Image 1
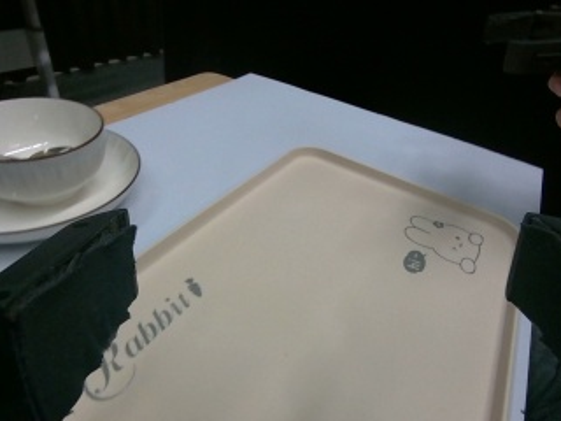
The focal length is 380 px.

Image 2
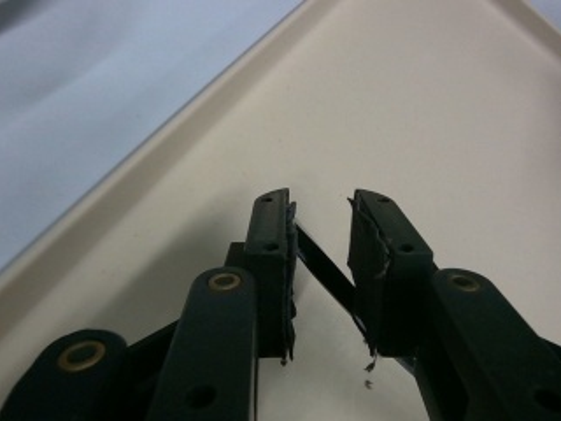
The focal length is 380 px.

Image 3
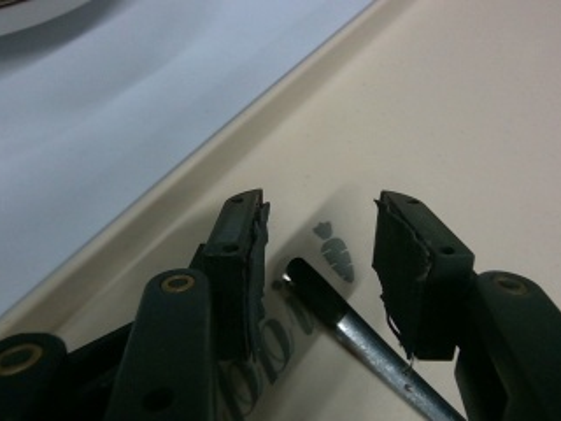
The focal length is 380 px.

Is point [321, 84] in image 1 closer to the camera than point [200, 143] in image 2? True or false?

False

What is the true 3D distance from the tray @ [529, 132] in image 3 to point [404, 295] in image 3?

Approx. 0.118 m

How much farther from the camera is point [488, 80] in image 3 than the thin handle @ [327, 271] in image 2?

0.051 m

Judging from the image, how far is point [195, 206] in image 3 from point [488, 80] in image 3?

Approx. 0.134 m

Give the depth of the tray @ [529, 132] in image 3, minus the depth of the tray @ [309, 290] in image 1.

-0.144 m

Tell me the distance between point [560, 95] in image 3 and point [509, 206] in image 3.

Approx. 0.069 m

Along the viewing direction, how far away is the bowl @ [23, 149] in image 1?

Approx. 0.347 m

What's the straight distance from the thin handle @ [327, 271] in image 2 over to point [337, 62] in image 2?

Approx. 0.107 m

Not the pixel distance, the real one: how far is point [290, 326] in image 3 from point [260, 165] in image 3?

Approx. 0.050 m

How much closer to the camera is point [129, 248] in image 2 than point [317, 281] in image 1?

0.201 m

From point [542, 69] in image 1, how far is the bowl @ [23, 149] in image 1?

Approx. 0.444 m

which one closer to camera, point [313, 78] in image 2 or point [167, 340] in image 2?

Point [167, 340] in image 2

